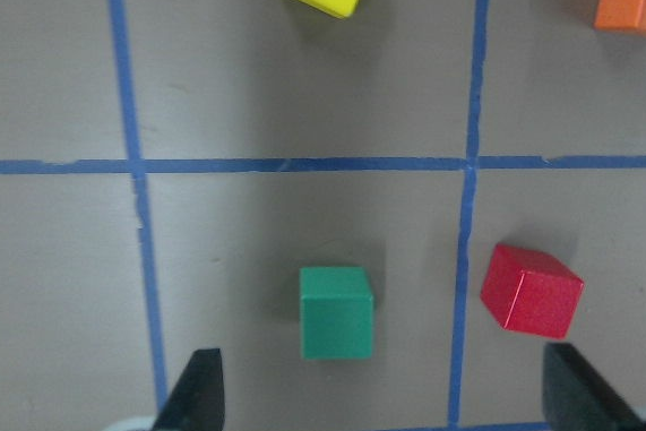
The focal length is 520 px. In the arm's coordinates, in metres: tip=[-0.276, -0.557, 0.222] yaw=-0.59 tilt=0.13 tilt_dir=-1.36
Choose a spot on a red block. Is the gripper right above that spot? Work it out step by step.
Red block: pixel (530, 292)
Where the gripper would land: (328, 186)
Gap right in the image ~ 0.135 m
Gap up in the image ~ -0.071 m
Image right, in the arm's axes = (cos(yaw), sin(yaw)) = (cos(-0.59), sin(-0.59)) = (0.831, -0.556)
Image up, in the arm's axes = (-sin(yaw), cos(yaw)) = (0.556, 0.831)
Move = gap right * image right + gap up * image up = 0.135 * (0.831, -0.556) + (-0.071) * (0.556, 0.831) = (0.073, -0.134) m
Goal = tip + move = (-0.276, -0.557) + (0.073, -0.134) = (-0.203, -0.691) m
Distance to move = sqrt(0.073**2 + (-0.134)**2) = 0.153 m
Lined up (within 0.02 m)? 0.153 >= 0.02, so no
